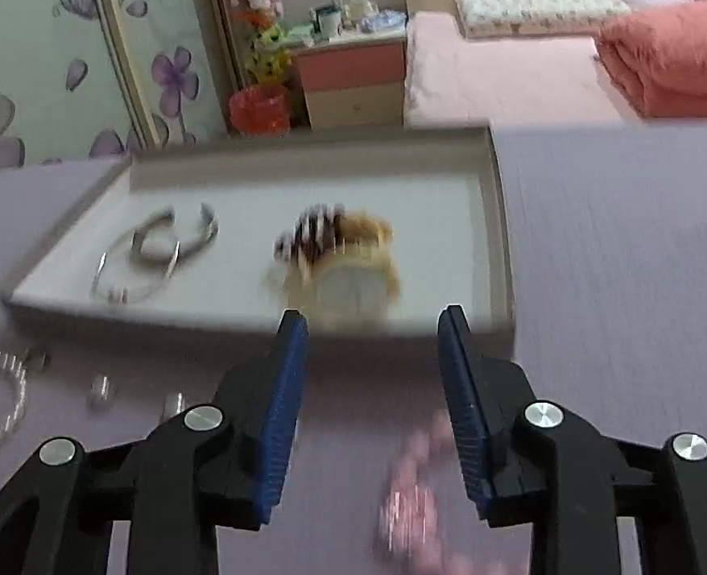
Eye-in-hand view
Depth-wise, the spot at <303, 237> exceeds the spot at <304, 446> by 7.6cm.
In the real scene, the spot at <262, 274> and the spot at <303, 237> are separated by 4.1cm, point to point.
Along the camera's viewing axis, the spot at <345, 68> is 185.1cm out.
The spot at <345, 68> and the spot at <663, 178> are 175.5cm apart.
The spot at <262, 274> lies at roughly 31.0cm from the camera.
Of the spot at <663, 178> and the spot at <166, 130>, the camera is farther from the spot at <166, 130>.
The actual distance between the spot at <166, 130> and the spot at <432, 207> is close to 165.2cm.
From the lens, the spot at <432, 207> is about 33.4cm away.
